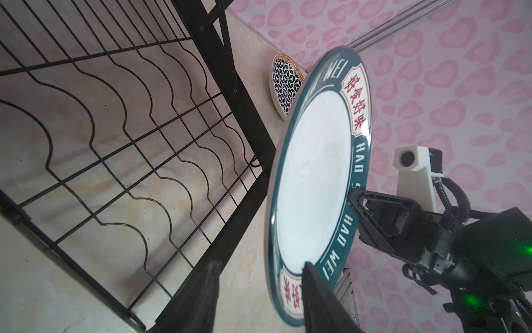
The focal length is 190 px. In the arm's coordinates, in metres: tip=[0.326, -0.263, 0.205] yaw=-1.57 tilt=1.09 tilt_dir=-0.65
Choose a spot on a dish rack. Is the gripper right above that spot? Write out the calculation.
Dish rack: at (135, 194)
Spot straight below the gripper: (136, 250)
Gap right in the image ≈ -0.013 m
Gap up in the image ≈ 0.057 m
Image right, in the arm's axes = (cos(yaw), sin(yaw)) = (cos(-1.57), sin(-1.57)) = (0.001, -1.000)
Image up, in the arm's axes = (-sin(yaw), cos(yaw)) = (1.000, 0.001)
Move = gap right × image right + gap up × image up = -0.013 × (0.001, -1.000) + 0.057 × (1.000, 0.001) = (0.057, 0.013) m
New position = tip + move = (0.326, -0.263) + (0.057, 0.013) = (0.383, -0.250) m
Length of the move = √(0.057² + 0.013²) = 0.058 m
Lined up (within 0.02 m)? 0.058 ≥ 0.02, so no
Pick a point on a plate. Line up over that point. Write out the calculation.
Plate: at (322, 155)
Spot straight below the gripper: (136, 250)
Gap right in the image ≈ 0.082 m
Gap up in the image ≈ 0.082 m
Image right, in the arm's axes = (cos(yaw), sin(yaw)) = (cos(-1.57), sin(-1.57)) = (0.001, -1.000)
Image up, in the arm's axes = (-sin(yaw), cos(yaw)) = (1.000, 0.001)
Move = gap right × image right + gap up × image up = 0.082 × (0.001, -1.000) + 0.082 × (1.000, 0.001) = (0.082, -0.082) m
New position = tip + move = (0.326, -0.263) + (0.082, -0.082) = (0.408, -0.345) m
Length of the move = √(0.082² + (-0.082)²) = 0.116 m
Lined up before moving (within 0.02 m)? 0.116 ≥ 0.02, so no
